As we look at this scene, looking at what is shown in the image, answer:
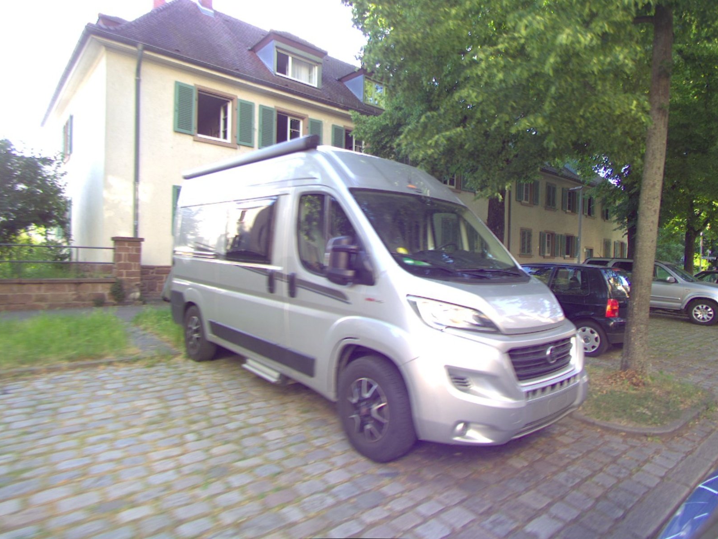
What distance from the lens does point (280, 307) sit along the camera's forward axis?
166 inches

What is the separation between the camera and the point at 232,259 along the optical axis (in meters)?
4.97

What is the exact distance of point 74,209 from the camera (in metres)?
14.6

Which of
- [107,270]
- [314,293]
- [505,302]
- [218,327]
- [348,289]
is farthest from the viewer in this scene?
[107,270]

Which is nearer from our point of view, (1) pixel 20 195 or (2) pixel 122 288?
(2) pixel 122 288

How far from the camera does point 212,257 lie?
211 inches

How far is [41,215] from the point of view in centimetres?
1184

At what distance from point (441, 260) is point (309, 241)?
4.38 feet

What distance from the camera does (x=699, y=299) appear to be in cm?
1195

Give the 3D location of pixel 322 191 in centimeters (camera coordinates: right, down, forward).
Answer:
(-32, -66, 390)

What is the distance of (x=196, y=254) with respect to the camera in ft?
19.1

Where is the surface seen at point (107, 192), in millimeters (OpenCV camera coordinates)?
(-6473, -1891, 11374)

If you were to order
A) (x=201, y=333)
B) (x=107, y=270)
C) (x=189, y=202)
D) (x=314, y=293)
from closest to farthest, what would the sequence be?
1. (x=314, y=293)
2. (x=201, y=333)
3. (x=189, y=202)
4. (x=107, y=270)

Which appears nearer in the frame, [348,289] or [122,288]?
[348,289]

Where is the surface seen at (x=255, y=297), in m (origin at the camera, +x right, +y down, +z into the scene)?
(-1.06, 0.27, 4.55)

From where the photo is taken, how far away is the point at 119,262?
10.2 metres

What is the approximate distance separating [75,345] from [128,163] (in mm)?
7491

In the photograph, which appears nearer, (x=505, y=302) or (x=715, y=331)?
(x=505, y=302)

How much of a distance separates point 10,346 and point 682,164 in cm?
1731

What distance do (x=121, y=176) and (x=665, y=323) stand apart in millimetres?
14305

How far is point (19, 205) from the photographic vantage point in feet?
35.6

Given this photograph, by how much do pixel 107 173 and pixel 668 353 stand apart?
41.9 ft

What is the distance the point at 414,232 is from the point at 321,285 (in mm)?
2015
